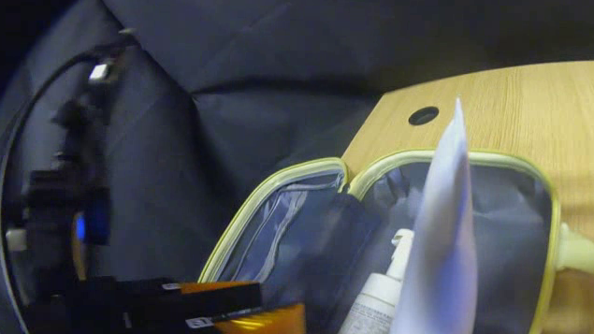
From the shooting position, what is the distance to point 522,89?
405 mm

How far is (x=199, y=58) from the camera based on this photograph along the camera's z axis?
0.554 m

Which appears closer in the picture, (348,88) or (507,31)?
(507,31)

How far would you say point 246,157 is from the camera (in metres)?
0.733

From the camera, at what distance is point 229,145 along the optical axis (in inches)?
28.00

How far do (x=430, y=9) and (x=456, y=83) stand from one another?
0.197 m

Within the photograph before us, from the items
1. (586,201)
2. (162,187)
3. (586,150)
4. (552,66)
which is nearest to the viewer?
(586,201)

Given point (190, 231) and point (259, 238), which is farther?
point (190, 231)

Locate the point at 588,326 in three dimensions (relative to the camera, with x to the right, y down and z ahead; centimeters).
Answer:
(23.6, 14.7, 12.3)

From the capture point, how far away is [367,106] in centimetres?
60.7

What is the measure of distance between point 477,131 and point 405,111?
0.172 meters

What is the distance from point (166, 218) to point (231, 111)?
1.444 feet

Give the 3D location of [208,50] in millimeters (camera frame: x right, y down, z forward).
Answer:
(-201, -266, 543)

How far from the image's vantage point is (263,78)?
583 mm

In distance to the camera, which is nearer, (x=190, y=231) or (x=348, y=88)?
(x=348, y=88)

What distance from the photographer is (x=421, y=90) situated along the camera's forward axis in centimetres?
57.8

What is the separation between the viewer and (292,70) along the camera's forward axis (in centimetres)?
56.8

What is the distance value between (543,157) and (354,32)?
402mm

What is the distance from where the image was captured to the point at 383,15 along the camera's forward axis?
18.15 inches

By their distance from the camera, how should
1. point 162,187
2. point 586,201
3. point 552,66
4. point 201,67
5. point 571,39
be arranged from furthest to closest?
point 162,187
point 201,67
point 552,66
point 571,39
point 586,201

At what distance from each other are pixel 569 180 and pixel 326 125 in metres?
0.492

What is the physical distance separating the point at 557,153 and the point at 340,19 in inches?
17.20

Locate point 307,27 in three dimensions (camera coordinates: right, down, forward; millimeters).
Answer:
(-9, -292, 503)
